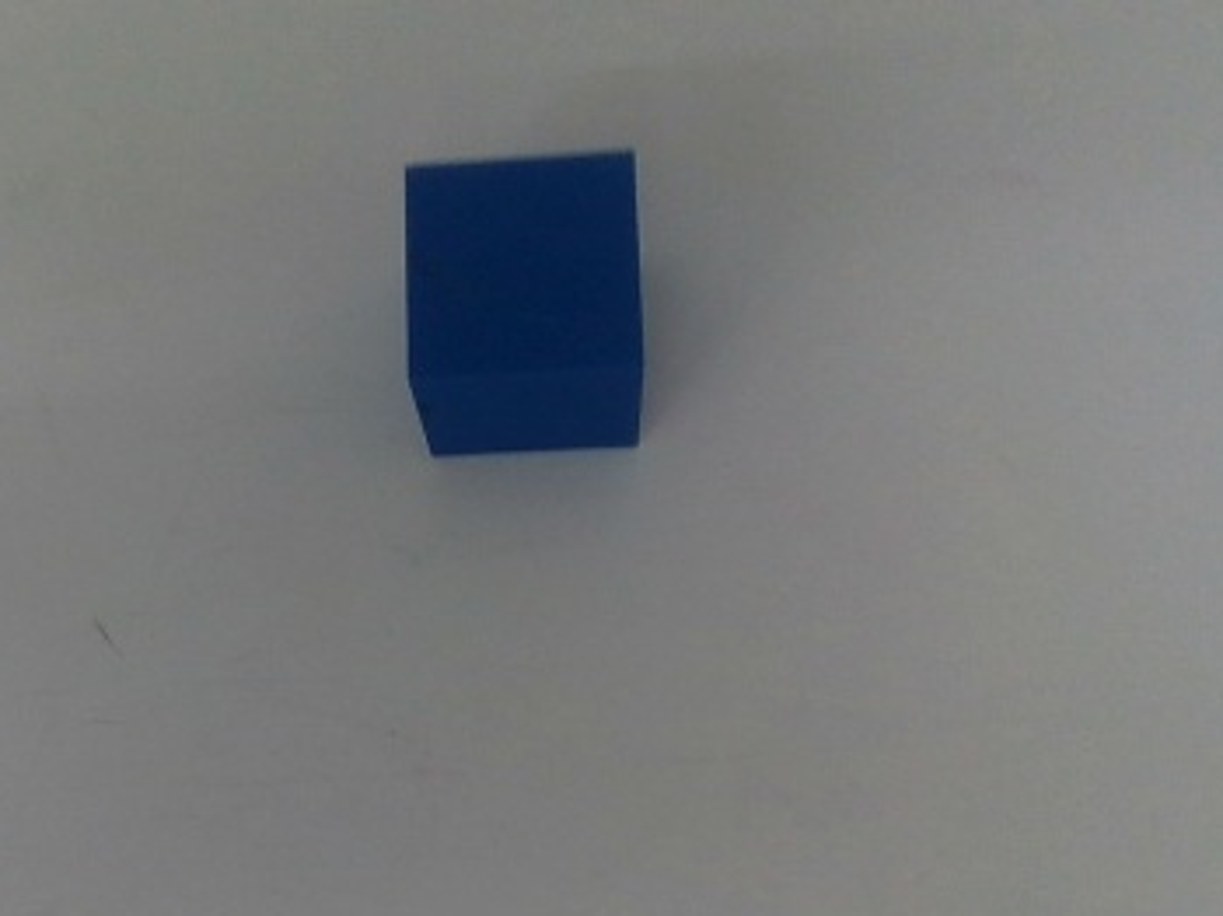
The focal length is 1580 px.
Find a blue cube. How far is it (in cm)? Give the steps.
Position in the image: (525, 354)
Edges: (518, 163), (530, 449)
Size in the image = √((530 - 518)² + (449 - 163)²) = 286 px
Actual size ≈ 6.5 cm
Distance = focal length · actual size / size in the image = 1580 · 6.5 / 286 = 35.9 cm
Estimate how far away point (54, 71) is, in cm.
41.3
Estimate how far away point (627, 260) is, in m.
0.328
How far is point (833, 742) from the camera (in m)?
0.358
